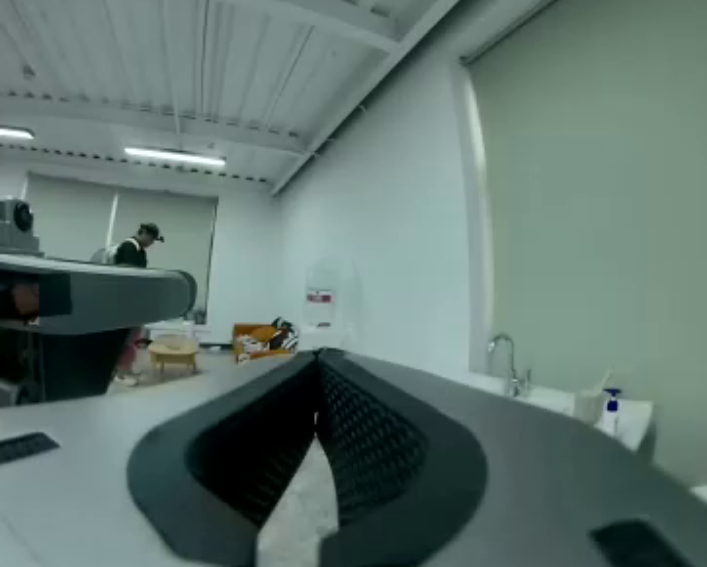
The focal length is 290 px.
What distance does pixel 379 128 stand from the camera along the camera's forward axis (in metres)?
2.153

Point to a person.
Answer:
(147, 241)

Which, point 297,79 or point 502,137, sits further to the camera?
point 297,79

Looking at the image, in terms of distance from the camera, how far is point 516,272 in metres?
1.378

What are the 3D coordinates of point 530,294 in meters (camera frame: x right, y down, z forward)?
(0.822, 0.082, 1.316)

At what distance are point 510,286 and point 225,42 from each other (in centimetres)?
254.7

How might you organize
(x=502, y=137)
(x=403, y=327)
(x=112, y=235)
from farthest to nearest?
(x=112, y=235), (x=403, y=327), (x=502, y=137)

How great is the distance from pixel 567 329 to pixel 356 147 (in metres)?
2.169

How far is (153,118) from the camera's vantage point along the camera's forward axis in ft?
8.032

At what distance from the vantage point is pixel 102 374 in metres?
0.142

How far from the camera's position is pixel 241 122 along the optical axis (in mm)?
2833

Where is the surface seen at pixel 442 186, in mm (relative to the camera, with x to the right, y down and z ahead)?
(512, -524, 1573)

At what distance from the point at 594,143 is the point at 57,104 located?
461.3cm

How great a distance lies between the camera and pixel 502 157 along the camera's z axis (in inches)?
55.04

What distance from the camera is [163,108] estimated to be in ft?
7.902

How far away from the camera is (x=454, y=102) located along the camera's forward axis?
143.7 centimetres

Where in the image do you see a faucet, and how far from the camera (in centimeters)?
(514, 384), 113.1 centimeters

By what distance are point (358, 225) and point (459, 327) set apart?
1.287m

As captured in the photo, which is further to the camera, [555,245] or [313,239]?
[313,239]
